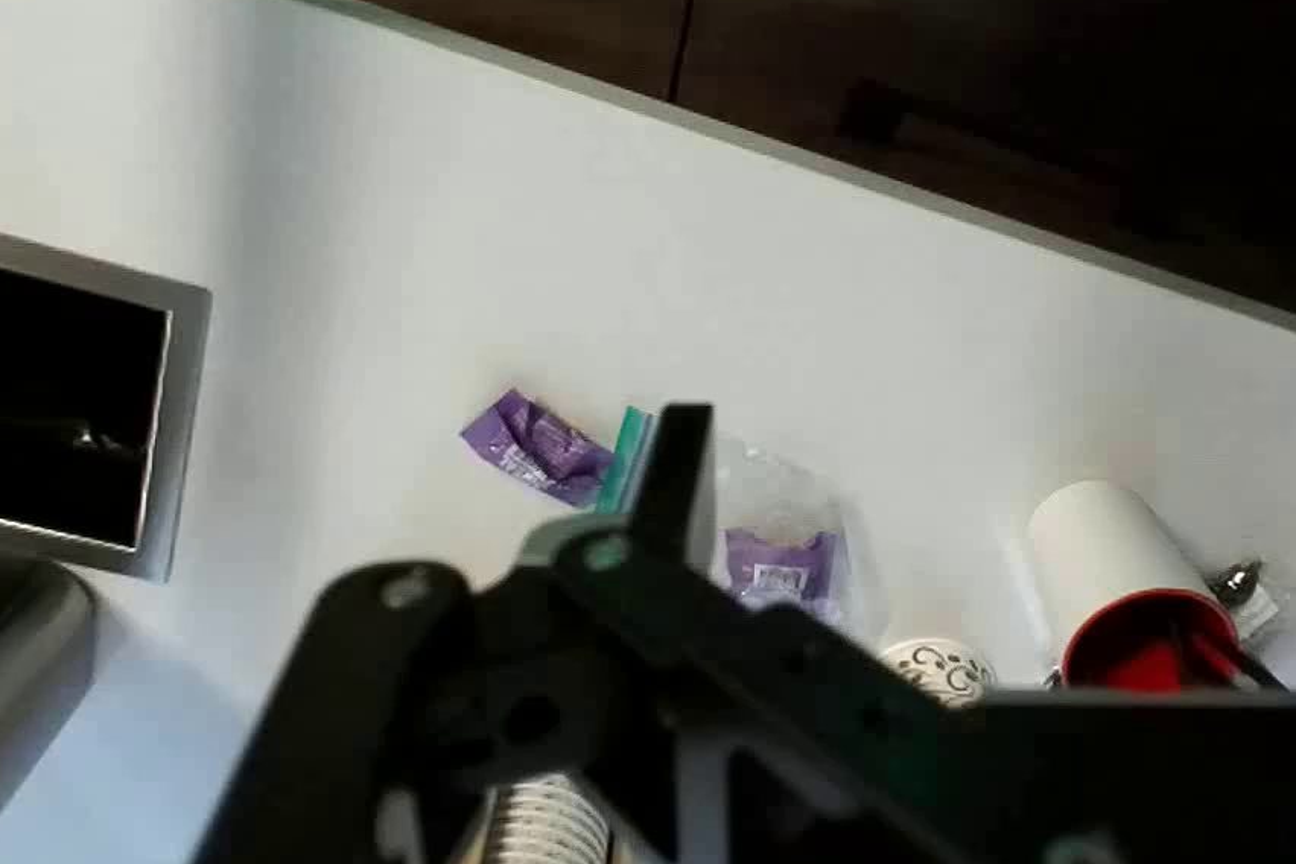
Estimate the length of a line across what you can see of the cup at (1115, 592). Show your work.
Actual size: about 8.1 cm
Endpoints: (1044, 611), (1197, 571)
Size in the image = sqrt((1197 - 1044)^2 + (611 - 571)^2) = 158 px
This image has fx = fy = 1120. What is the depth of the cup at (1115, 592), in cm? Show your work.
Depth = focal length * actual size / size in the image = 1120 * 8.1 / 158 = 57.4 cm
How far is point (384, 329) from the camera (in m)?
0.57
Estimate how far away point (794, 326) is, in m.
0.58
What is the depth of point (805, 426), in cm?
60.7
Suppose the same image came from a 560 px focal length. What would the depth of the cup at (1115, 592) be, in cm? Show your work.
Depth = focal length * actual size / size in the image = 560 * 8.1 / 158 = 28.7 cm
